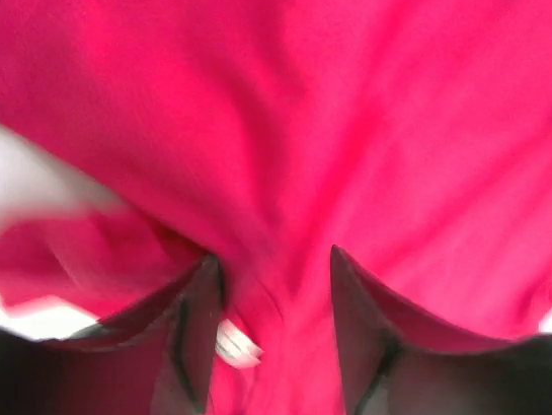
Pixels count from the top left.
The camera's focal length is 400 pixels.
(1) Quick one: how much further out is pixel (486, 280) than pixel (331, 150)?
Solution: 8.8 centimeters
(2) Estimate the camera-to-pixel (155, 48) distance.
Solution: 15.5 centimeters
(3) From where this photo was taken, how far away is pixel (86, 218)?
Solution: 17.2 centimeters
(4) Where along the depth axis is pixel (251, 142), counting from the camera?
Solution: 18.2 centimeters
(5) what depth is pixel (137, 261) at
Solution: 18.5 centimeters
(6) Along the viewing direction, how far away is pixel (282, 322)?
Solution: 23.1 centimeters
